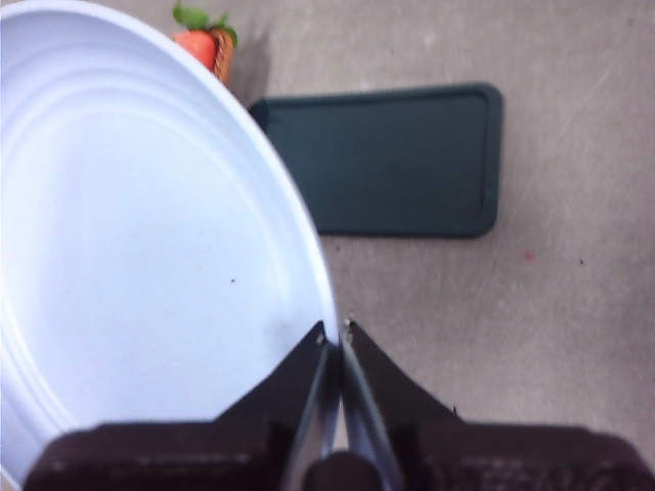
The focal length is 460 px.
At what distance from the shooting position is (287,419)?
0.08 m

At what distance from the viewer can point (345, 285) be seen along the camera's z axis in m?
0.40

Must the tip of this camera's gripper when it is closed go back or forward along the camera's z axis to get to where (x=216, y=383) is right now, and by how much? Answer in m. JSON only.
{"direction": "forward", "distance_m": 0.038}

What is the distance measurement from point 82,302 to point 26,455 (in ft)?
0.23

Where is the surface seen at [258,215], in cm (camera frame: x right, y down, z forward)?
(-2.5, -0.9, 14.9)

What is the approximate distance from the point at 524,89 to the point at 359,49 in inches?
7.08

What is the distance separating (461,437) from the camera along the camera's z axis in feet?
0.18

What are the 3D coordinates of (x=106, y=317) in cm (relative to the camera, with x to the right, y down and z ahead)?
(-9.2, 3.0, 18.7)

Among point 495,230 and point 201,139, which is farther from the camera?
point 495,230

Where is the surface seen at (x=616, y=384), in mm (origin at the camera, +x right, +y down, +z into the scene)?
(190, 95, 314)

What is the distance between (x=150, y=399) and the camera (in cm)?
18.5

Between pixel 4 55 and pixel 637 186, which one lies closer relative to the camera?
pixel 4 55

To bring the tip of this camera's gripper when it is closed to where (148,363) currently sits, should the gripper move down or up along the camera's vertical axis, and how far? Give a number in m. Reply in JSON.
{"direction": "down", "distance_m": 0.021}

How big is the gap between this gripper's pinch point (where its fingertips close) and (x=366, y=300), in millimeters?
253

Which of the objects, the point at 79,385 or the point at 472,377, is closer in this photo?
the point at 79,385

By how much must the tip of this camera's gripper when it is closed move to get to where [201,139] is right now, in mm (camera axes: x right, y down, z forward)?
(-44, -60, 17)

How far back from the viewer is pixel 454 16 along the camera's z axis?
1.596ft

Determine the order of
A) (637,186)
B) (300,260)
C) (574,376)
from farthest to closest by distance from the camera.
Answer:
(637,186) > (574,376) > (300,260)

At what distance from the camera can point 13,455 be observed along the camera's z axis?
192 mm

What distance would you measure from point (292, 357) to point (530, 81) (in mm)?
415

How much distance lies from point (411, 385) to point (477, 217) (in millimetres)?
312

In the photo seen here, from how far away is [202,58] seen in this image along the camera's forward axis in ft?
1.51

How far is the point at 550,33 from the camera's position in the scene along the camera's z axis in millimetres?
446

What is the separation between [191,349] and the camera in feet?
0.57

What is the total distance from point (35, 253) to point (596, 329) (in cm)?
34.5

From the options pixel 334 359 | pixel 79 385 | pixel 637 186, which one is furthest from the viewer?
pixel 637 186
